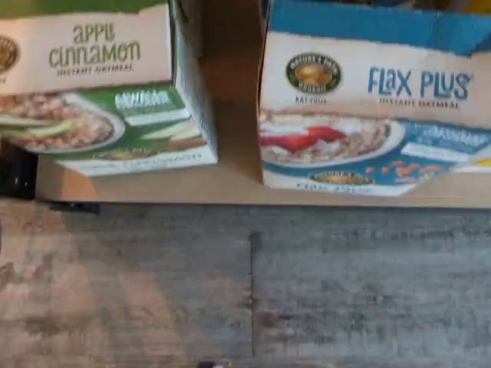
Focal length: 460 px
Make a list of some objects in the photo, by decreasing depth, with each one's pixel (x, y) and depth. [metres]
1. blue oatmeal box: [363, 100], 0.240 m
2. green oatmeal box: [92, 87], 0.240 m

